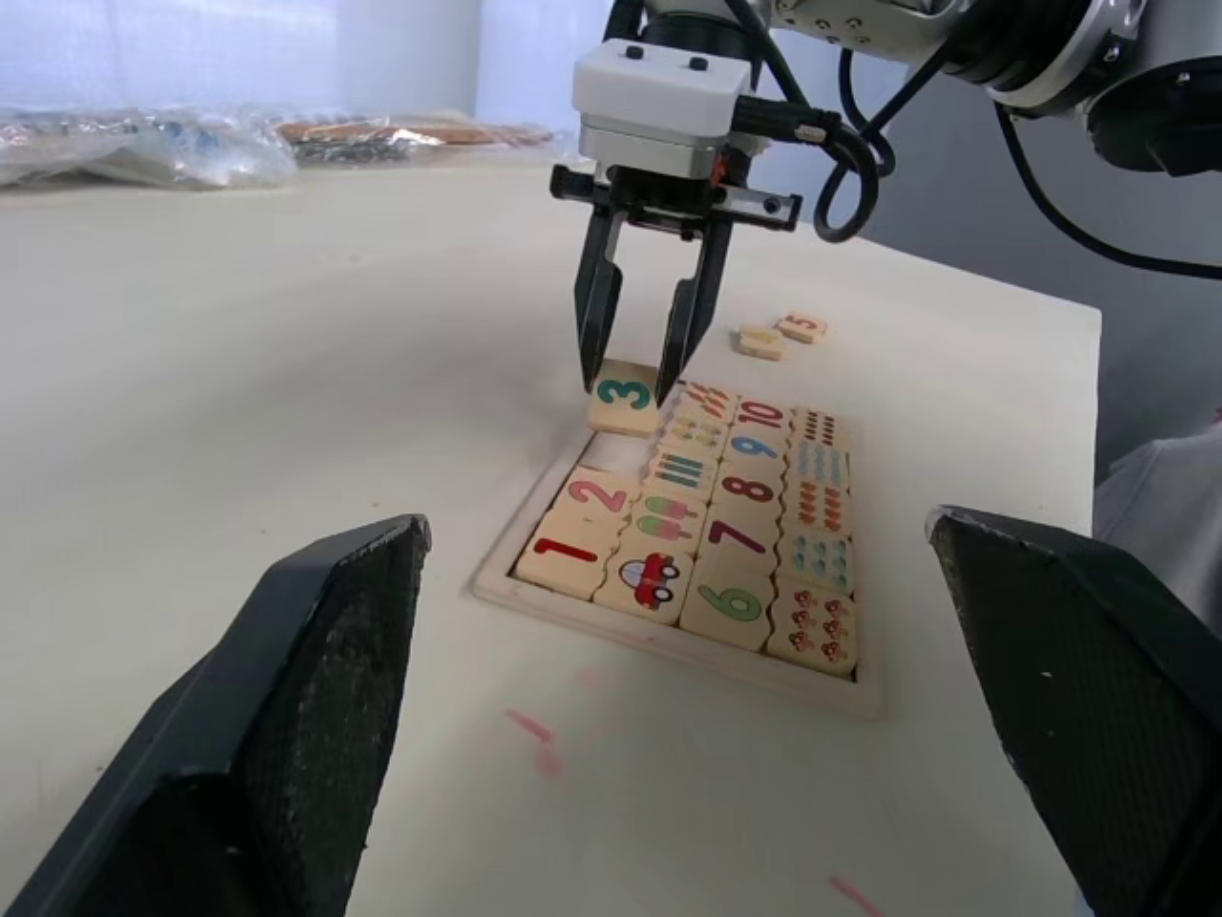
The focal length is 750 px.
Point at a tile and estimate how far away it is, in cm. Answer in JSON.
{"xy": [621, 396], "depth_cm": 32.2}
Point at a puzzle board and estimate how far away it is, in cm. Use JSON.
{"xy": [694, 545], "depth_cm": 26.6}
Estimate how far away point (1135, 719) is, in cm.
6.4
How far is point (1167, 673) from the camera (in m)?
0.06
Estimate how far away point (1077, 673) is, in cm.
7.2
